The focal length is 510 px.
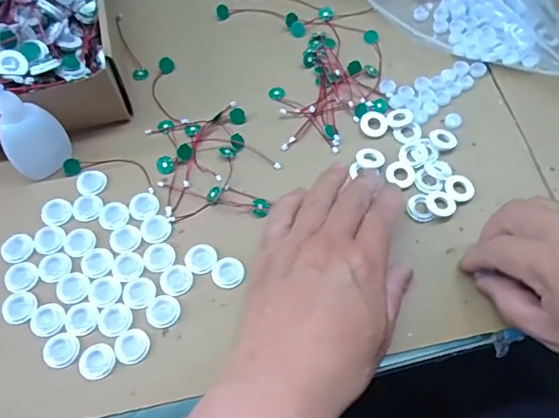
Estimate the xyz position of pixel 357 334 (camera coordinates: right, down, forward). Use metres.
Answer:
(0.044, 0.071, 0.286)

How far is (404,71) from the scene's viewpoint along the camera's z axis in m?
0.468

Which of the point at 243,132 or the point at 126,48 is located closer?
the point at 243,132

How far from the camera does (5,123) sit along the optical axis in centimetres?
37.2

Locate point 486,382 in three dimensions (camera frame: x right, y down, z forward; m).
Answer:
(0.214, 0.179, 0.522)

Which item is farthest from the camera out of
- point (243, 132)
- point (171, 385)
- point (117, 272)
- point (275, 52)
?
point (275, 52)

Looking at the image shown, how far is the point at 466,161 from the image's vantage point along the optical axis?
1.369 feet

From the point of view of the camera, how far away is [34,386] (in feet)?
1.122

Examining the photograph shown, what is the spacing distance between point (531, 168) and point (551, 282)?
5.91 inches

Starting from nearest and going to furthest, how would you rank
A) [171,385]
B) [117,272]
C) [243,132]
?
[171,385] < [117,272] < [243,132]

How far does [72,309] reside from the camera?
365 mm

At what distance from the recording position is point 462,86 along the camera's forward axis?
448 millimetres

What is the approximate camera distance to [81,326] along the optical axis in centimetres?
36.0

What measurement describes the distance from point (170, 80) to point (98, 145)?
0.295 feet

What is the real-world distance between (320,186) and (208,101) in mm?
158

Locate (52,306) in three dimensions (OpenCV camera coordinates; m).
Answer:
(-0.160, 0.069, 0.366)

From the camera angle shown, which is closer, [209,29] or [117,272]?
[117,272]

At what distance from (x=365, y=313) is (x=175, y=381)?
0.465 feet

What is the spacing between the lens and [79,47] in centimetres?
42.3

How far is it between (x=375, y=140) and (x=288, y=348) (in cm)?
21.6

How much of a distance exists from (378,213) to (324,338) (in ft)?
0.330

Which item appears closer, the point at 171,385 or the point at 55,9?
the point at 171,385

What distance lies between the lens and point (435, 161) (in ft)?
1.347
